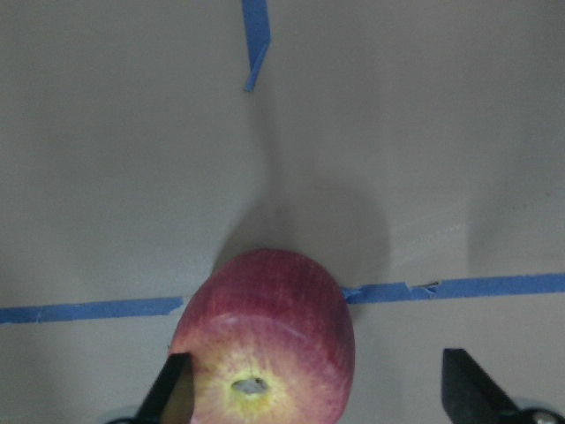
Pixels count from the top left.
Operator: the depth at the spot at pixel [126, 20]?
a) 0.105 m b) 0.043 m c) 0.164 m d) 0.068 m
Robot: c)
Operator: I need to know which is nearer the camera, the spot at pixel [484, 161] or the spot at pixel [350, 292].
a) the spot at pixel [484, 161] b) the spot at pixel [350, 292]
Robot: a)
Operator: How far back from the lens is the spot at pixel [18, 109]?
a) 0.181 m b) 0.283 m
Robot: a)
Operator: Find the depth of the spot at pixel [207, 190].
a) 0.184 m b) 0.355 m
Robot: a)
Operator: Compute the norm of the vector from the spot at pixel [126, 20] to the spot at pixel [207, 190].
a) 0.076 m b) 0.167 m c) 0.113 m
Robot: a)
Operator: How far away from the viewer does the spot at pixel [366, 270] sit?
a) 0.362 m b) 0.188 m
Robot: b)
